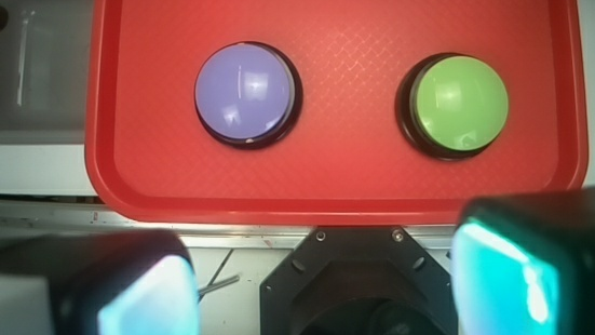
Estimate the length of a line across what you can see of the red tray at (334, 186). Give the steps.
True size ≈ 40.6 cm
Edges: (92, 47), (579, 47)
Apparent size = 579 - 92 = 487 px
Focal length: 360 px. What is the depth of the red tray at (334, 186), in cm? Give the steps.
Depth = focal length · true size / apparent size = 360 · 40.6 / 487 = 30.0 cm
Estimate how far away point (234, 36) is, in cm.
29.9
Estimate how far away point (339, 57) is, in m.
0.299
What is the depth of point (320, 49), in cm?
29.9
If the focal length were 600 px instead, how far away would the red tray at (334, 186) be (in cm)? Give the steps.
Depth = focal length · true size / apparent size = 600 · 40.6 / 487 = 50.0 cm
